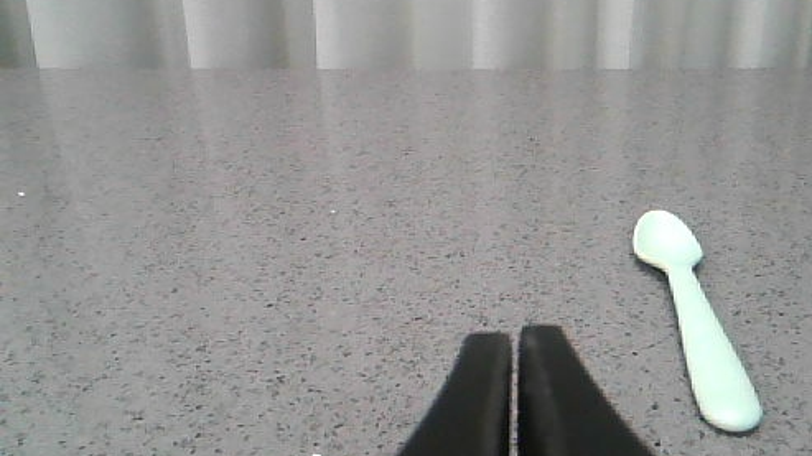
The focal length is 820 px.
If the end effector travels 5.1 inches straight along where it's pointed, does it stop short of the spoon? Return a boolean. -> True
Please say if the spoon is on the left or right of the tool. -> That's right.
